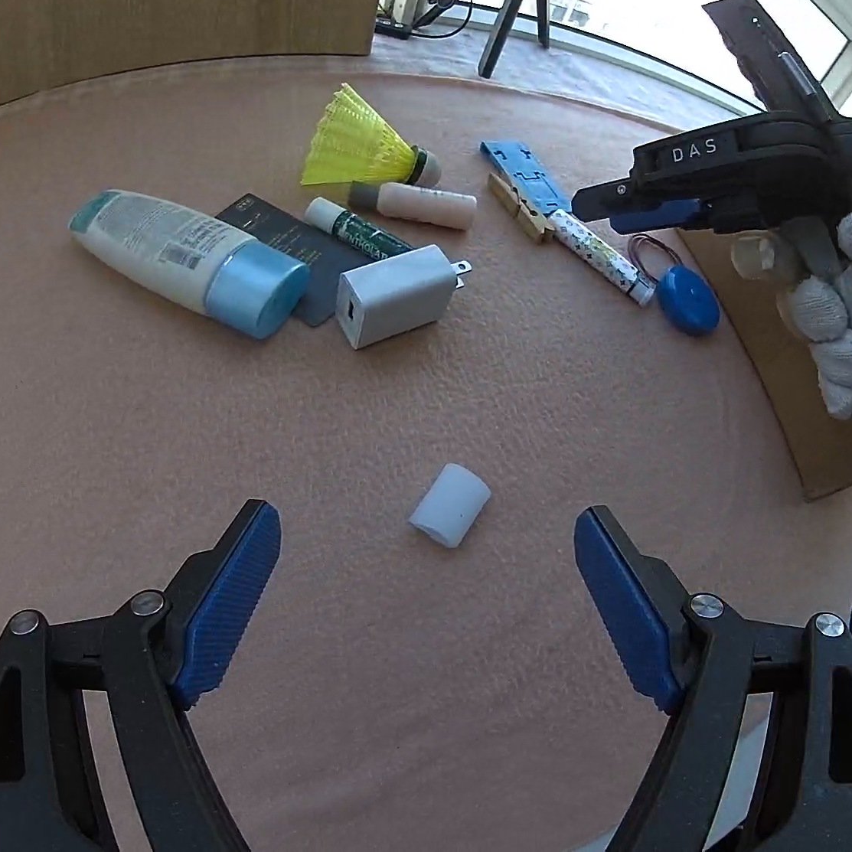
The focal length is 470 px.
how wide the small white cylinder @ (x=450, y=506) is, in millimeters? Around 22 millimeters.
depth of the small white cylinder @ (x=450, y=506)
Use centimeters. Around 17.5 centimeters.
